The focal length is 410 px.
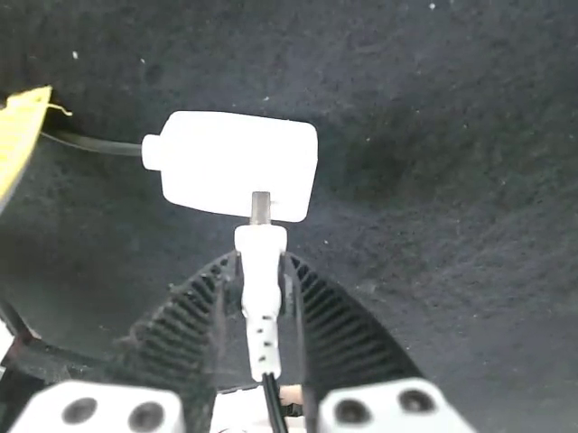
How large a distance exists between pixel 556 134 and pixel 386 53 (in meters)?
0.063

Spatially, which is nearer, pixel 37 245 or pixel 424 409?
pixel 424 409

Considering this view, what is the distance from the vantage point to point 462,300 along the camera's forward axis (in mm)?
188

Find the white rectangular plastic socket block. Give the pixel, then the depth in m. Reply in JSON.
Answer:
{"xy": [230, 162], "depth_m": 0.133}

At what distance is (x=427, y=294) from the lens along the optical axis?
187mm

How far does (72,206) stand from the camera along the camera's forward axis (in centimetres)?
16.6

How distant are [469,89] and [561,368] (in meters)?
0.180

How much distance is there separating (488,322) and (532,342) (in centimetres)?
3.0

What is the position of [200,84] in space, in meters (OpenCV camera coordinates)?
(-0.026, -0.039, 0.128)

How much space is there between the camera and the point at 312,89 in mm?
126

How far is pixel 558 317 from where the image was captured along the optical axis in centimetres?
19.1

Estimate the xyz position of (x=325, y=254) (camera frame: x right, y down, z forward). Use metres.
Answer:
(0.018, 0.019, 0.174)

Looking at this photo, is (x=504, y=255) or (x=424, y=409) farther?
(x=504, y=255)

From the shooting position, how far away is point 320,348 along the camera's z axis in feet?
0.299

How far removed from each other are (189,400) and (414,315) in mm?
144

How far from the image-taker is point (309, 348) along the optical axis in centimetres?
9.2

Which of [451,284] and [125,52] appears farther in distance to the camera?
[451,284]

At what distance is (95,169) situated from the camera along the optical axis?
0.501 feet

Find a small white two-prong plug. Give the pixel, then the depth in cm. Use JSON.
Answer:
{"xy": [260, 302], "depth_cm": 11.9}
